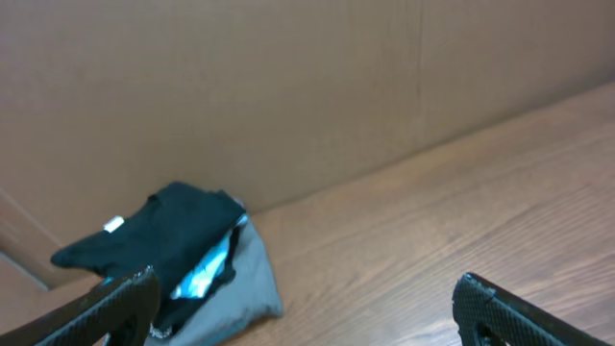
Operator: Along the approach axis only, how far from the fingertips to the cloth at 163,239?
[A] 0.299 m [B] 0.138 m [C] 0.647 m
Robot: [A]
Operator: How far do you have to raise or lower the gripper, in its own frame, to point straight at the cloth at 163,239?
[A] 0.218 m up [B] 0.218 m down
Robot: [B]
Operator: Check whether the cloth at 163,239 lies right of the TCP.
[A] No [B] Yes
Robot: [A]
